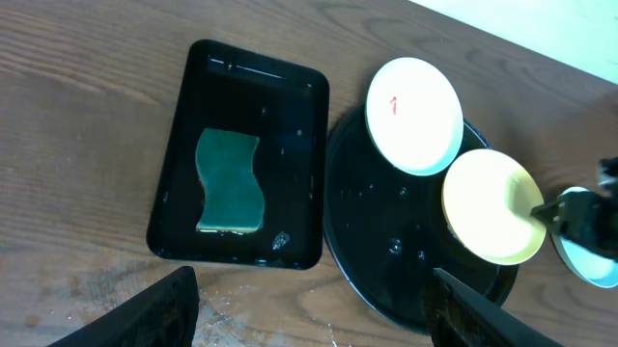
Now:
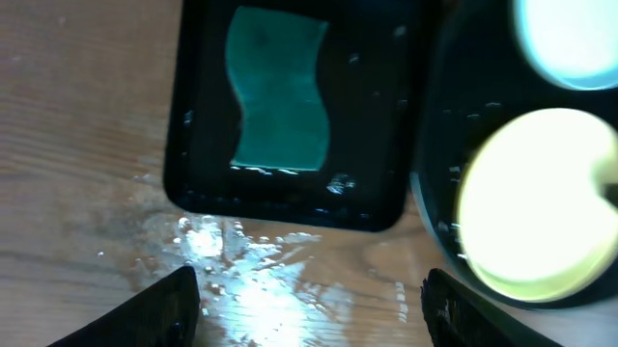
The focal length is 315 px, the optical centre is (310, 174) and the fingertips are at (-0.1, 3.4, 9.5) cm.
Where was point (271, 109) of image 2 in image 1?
[226, 189]
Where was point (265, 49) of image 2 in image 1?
[221, 152]
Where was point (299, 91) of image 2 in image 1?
[244, 177]
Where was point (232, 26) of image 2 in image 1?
[200, 139]
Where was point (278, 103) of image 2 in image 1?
[230, 185]
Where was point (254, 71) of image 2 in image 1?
[213, 166]
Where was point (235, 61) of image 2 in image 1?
[201, 159]
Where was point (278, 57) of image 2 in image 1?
[229, 157]
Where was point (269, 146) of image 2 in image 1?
[224, 213]
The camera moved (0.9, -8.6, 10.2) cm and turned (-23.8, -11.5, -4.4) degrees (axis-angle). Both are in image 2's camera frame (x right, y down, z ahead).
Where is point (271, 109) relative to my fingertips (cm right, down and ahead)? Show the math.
Same point in image 1: (226, 189)
Lens distortion: small
Corrected for the turn = (226, 189) rotated by (23.8, 11.5, 4.4) degrees = (293, 50)
Shift in y = 50 - 109 = -59 px
Pixels from centre = 50 - 174 = -124 px
Depth = (focal length * move down - pixels from centre * move ahead) / shift = (315 * (-8.6) - (-124) * 10.2) / (-59) = (-2709 - (-1264.8)) / (-59) = -1444.2 / (-59) = 24.5 cm
Right of the camera = (x - centre x) * depth / focal length = (271 - 310) * 24.5 / 315 = -3.0 cm
Down from the camera = (y - centre y) * depth / focal length = (109 - 174) * 24.5 / 315 = -5.1 cm
From the fingertips = (right, down, depth) - fingertips = (-3.0, -5.1, 24.5) - (-0.1, 3.4, 9.5) = (-2.9, -8.5, 15.0) cm
Between the fingers? no
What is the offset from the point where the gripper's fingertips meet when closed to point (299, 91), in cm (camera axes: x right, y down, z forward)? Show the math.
Same point in image 1: (244, 177)
Lens distortion: small
Corrected for the turn = (244, 177) rotated by (23.8, 11.5, 4.4) degrees = (311, 37)
Shift in y = 37 - 91 = -54 px
Pixels from centre = 37 - 174 = -137 px
Depth = (focal length * move down - pixels from centre * move ahead) / shift = (315 * (-8.6) - (-137) * 10.2) / (-54) = (-2709 - (-1397.4)) / (-54) = -1311.6 / (-54) = 24.3 cm
Right of the camera = (x - centre x) * depth / focal length = (299 - 310) * 24.3 / 315 = -0.8 cm
Down from the camera = (y - centre y) * depth / focal length = (91 - 174) * 24.3 / 315 = -6.4 cm
From the fingertips = (right, down, depth) - fingertips = (-0.8, -6.4, 24.3) - (-0.1, 3.4, 9.5) = (-0.7, -9.8, 14.8) cm
Between the fingers? no
